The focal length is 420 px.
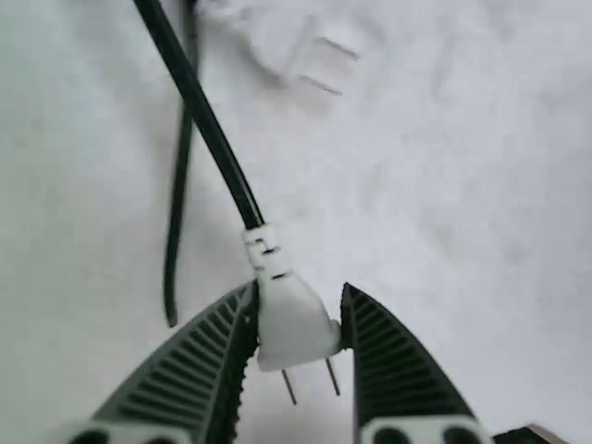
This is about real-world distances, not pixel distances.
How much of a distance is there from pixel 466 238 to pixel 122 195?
5.38 inches

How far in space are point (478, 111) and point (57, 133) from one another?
0.517ft

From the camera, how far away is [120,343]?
0.632ft

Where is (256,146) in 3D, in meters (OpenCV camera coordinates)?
(-0.012, -0.026, 0.155)

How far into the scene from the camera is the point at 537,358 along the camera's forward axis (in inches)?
7.20

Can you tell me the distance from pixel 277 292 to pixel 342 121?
0.227 ft

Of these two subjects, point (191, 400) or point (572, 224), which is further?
point (572, 224)

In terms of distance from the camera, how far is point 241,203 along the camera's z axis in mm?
121

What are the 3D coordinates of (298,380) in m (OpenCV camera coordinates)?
(0.004, 0.073, 0.188)

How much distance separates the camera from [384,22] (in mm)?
141

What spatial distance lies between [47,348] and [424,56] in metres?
0.21

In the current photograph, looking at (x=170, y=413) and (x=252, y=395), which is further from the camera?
(x=252, y=395)

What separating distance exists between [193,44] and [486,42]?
9.9cm

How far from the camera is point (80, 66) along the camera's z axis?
153 mm

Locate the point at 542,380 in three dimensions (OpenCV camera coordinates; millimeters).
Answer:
(113, 73, 187)

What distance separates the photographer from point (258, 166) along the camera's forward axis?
0.16 m

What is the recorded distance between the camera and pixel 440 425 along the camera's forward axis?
76mm

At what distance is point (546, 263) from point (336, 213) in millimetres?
87

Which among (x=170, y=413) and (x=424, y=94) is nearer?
(x=170, y=413)

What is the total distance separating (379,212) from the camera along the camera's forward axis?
0.537 feet

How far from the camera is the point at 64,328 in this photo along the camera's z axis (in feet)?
0.64
